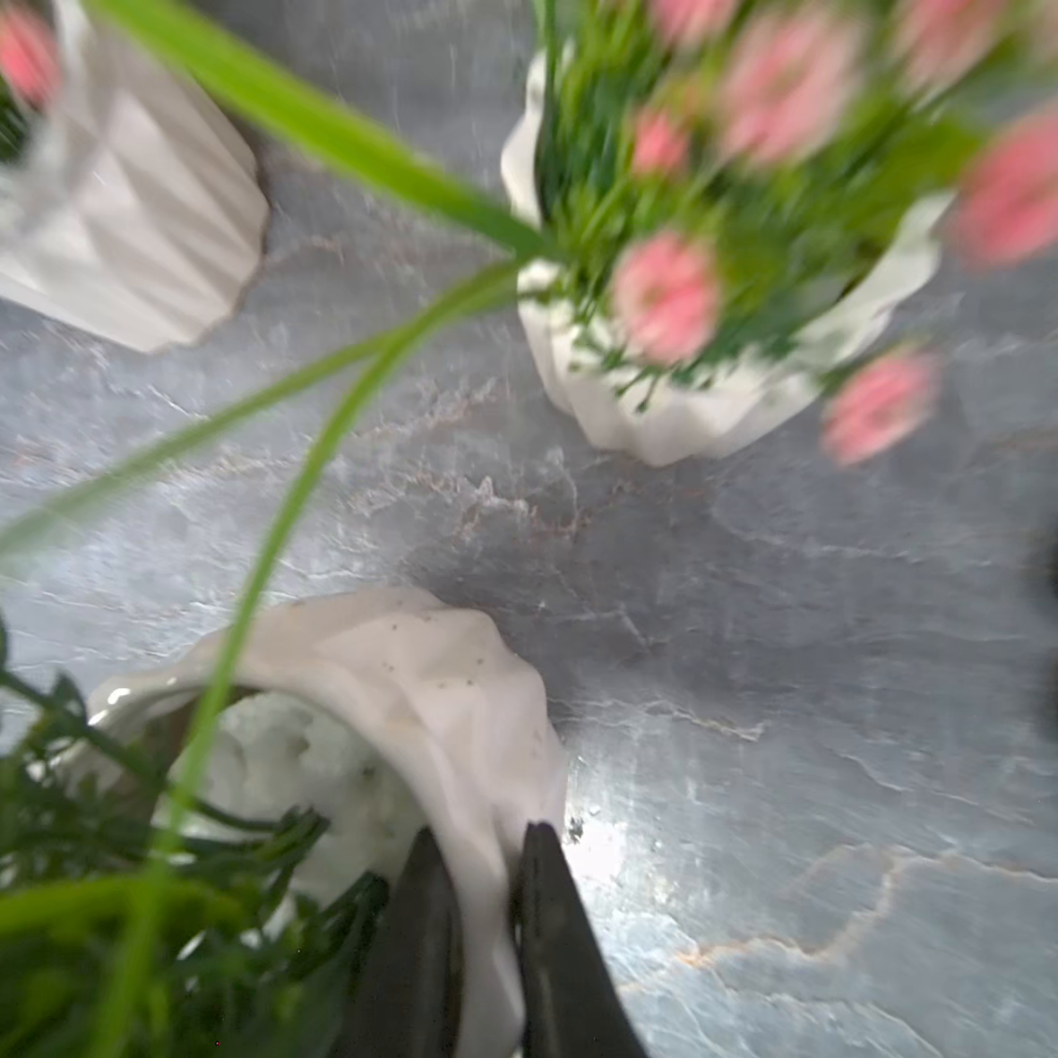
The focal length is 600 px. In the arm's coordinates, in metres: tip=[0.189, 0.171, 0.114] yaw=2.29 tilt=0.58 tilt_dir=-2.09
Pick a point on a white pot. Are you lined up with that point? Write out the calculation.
White pot: pixel (713, 419)
Spot straight below the gripper: (479, 866)
Offset right in the image ~ 0.044 m
Offset up in the image ~ 0.074 m
Image right, in the arm's axes = (cos(yaw), sin(yaw)) = (cos(2.29), sin(2.29)) = (-0.659, 0.752)
Image up, in the arm's axes = (-sin(yaw), cos(yaw)) = (-0.752, -0.659)
Move = offset right * image right + offset up * image up = 0.044 * (-0.659, 0.752) + 0.074 * (-0.752, -0.659) = (-0.085, -0.016) m
Target = tip + move = (0.189, 0.171) + (-0.085, -0.016) = (0.104, 0.155) m
Distance to move = sqrt((-0.085)**2 + (-0.016)**2) = 0.086 m
Lined up (within 0.02 m)? 0.086 >= 0.02, so no
